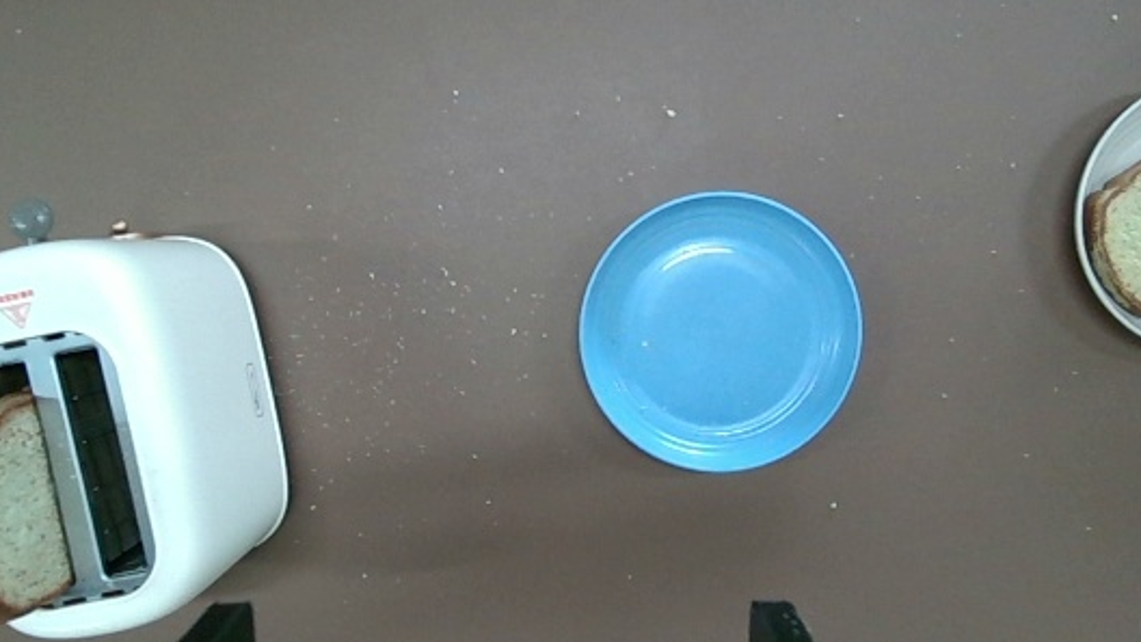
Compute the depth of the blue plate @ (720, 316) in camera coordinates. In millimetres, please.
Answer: 602 millimetres.
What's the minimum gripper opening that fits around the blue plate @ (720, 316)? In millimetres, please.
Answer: 197 millimetres.
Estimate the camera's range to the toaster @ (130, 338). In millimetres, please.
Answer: 454 millimetres.
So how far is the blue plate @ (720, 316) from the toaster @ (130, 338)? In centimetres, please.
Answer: 38.0 centimetres.
